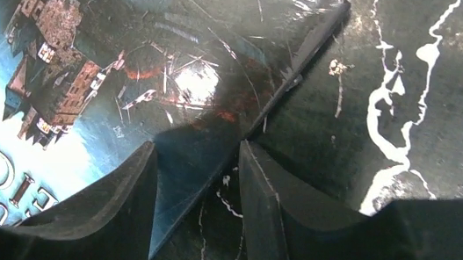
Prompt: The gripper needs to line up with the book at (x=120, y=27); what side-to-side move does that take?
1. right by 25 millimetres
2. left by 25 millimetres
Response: 2

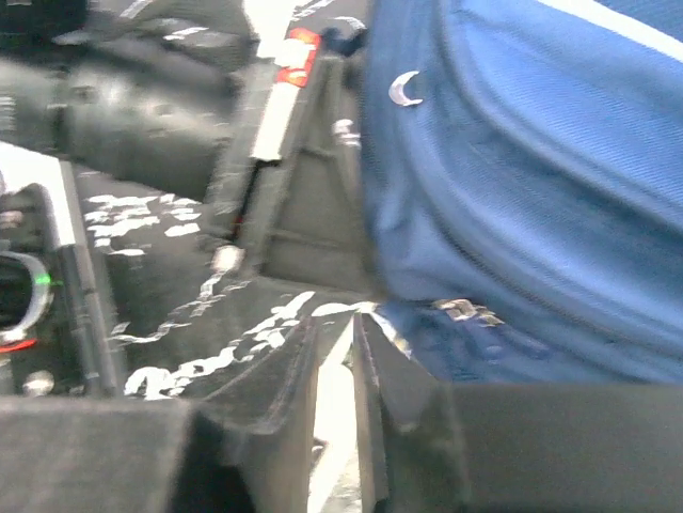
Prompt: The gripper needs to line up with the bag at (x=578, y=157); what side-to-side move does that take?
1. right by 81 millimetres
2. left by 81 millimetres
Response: 1

